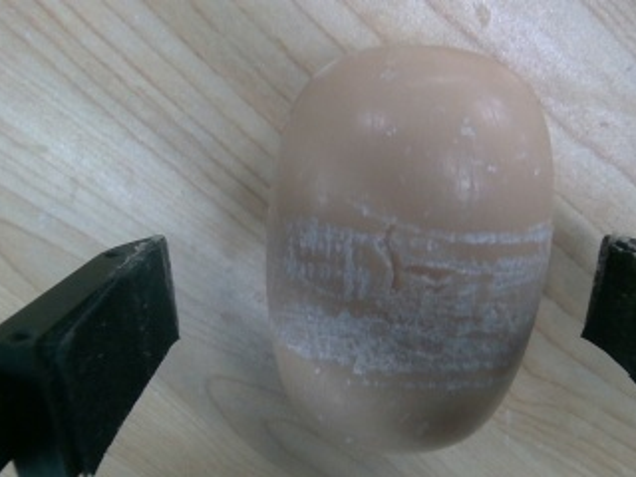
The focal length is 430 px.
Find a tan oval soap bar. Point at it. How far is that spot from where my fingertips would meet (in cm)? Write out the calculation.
Where the fingertips would meet: pixel (391, 263), depth ≈ 11.2 cm
Tan oval soap bar: pixel (408, 221), depth ≈ 6.9 cm
Forward = object depth - fingertip depth = 6.9 - 11.2 = -4.3 cm
Right of the fingertips ≈ -0.1 cm
Down from the fingertips ≈ -0.9 cm
Total distance = √(forward² + right² + down²) = √((-4.3)² + (-0.1)² + (-0.9)²) = 4.4 cm
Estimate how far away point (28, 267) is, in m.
0.12
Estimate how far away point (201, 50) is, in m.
0.09
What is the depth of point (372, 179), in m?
0.07
